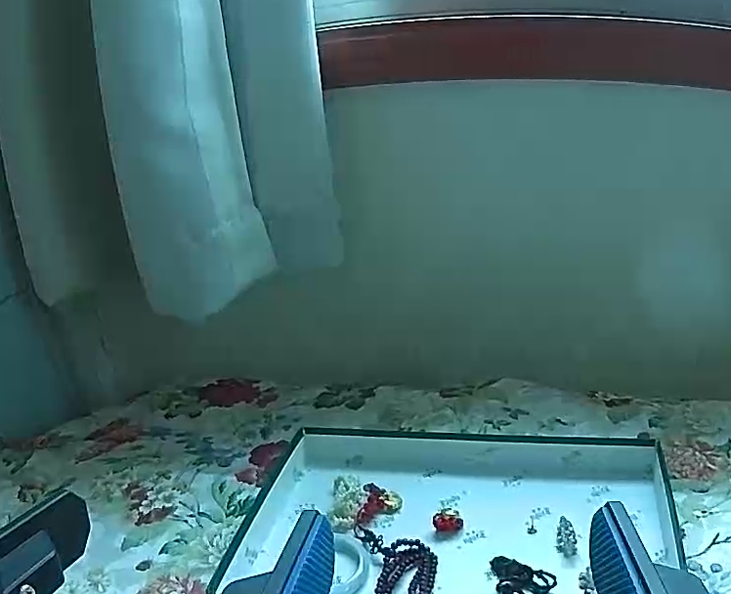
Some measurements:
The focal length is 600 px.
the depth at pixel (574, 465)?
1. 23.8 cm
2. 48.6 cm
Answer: 2
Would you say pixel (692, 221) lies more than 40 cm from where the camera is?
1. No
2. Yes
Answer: 2
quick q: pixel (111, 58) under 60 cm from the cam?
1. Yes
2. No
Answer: 1
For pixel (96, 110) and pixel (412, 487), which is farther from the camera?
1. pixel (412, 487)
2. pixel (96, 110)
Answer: 2
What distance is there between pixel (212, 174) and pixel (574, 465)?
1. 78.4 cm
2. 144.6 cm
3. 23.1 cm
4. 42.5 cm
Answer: 4
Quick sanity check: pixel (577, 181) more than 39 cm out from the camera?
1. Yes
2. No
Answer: 1
